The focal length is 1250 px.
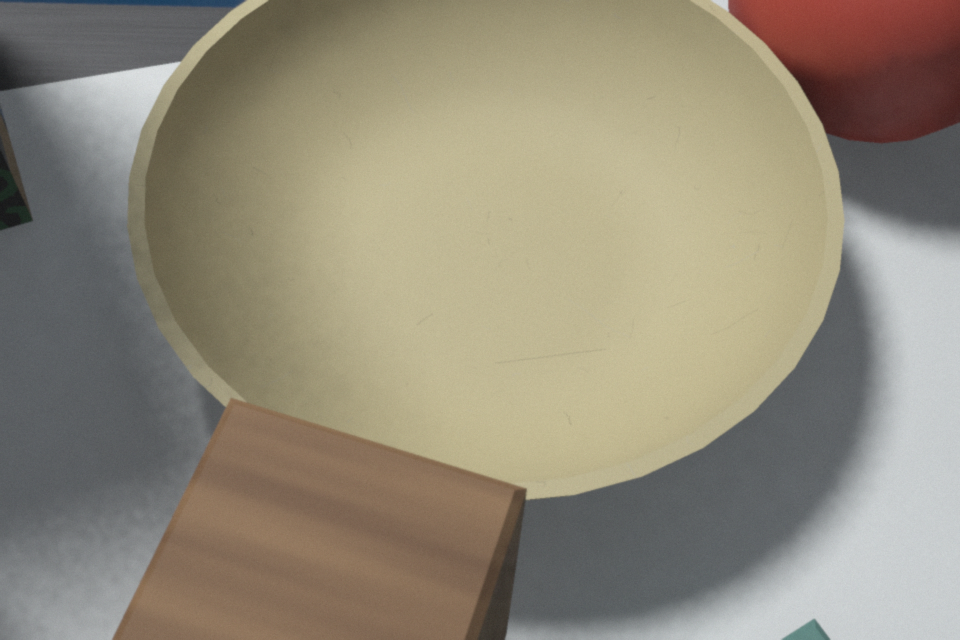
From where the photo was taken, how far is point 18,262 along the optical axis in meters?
0.25

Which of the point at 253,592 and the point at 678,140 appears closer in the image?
the point at 253,592

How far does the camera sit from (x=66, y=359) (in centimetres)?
24.0

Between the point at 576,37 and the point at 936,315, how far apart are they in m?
0.09

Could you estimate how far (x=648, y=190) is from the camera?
0.26m

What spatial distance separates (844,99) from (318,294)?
110 mm

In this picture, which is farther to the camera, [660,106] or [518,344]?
[660,106]

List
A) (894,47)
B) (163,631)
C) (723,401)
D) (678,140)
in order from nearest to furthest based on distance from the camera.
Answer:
(163,631), (723,401), (894,47), (678,140)

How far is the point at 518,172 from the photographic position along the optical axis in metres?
0.26

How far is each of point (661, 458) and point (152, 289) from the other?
0.09 metres

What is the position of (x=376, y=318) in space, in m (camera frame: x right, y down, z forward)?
(-0.020, 0.000, 0.242)

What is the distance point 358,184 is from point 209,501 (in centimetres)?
11.4

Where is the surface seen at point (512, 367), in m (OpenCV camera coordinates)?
(0.006, 0.009, 0.237)

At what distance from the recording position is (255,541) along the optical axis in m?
0.16

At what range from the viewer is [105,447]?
0.23 meters

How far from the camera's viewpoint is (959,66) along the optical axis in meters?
0.24

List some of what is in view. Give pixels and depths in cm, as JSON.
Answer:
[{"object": "bowl", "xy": [489, 226], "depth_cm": 25.5}]

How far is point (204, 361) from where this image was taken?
0.677 ft
